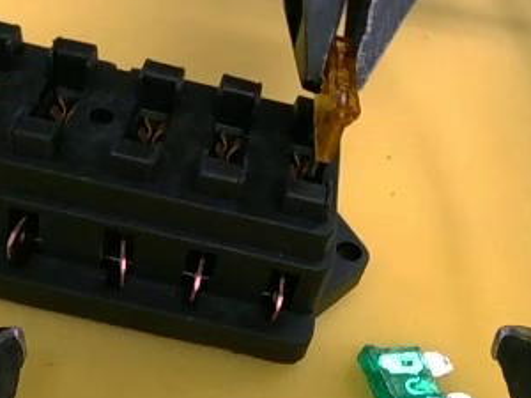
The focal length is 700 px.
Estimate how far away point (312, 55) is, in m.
0.112
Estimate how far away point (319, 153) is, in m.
0.123
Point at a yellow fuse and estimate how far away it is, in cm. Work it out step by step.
Location: (338, 101)
Edge pixels: (338, 38), (338, 153)
Size in the image = 153 - 38 = 115 px
Actual size ≈ 2.0 cm
Depth = focal length * actual size / size in the image = 700 * 2.0 / 115 = 12.2 cm
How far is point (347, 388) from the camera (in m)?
0.128
